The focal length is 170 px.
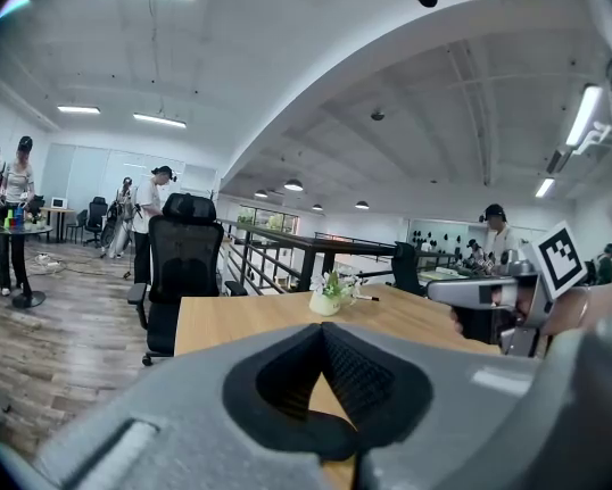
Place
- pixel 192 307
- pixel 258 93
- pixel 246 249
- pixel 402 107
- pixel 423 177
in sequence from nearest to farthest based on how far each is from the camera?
pixel 192 307
pixel 246 249
pixel 402 107
pixel 258 93
pixel 423 177

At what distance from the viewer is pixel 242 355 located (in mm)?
66

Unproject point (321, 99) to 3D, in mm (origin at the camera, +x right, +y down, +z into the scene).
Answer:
(104, -1203, 1145)

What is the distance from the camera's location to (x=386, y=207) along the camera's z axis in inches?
234.88

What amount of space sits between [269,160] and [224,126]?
76.35 inches

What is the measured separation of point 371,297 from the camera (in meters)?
0.82

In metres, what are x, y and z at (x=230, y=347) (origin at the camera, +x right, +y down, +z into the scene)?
(-0.036, 0.048, 0.071)

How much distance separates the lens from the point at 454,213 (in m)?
4.36

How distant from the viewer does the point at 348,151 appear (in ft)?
14.09

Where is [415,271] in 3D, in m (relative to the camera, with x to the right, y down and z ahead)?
(0.956, 0.238, 1.317)

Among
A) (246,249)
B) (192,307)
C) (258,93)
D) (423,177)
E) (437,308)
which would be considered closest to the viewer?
(192,307)

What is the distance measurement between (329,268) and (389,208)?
589.3 centimetres

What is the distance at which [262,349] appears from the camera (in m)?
0.07

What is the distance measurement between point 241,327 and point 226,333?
0.05m

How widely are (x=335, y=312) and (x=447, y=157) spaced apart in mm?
4886

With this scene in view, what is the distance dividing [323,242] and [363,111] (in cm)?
323.6

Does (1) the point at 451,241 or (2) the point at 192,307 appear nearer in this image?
(2) the point at 192,307

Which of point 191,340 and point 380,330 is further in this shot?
point 380,330

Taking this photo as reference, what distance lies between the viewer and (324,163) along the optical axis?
518.8 cm

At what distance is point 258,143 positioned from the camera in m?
2.20

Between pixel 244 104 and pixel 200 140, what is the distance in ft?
5.73

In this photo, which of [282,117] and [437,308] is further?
[282,117]

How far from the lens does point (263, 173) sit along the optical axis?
6.33 metres
